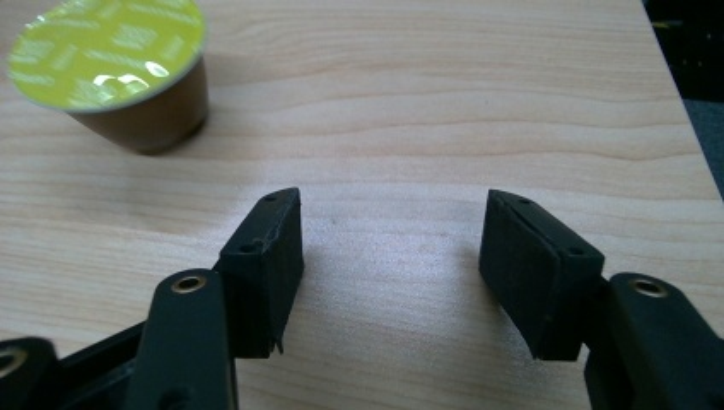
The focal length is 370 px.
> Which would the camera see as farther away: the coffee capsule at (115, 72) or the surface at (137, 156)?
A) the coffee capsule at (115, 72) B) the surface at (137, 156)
B
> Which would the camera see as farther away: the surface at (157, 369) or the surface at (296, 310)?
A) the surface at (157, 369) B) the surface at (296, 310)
B
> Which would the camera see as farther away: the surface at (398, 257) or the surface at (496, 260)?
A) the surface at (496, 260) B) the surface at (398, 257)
B
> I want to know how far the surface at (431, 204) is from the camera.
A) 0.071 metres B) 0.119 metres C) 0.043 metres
B
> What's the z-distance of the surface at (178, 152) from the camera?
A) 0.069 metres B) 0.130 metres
B
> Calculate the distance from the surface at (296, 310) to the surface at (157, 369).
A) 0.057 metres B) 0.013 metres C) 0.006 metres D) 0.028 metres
A
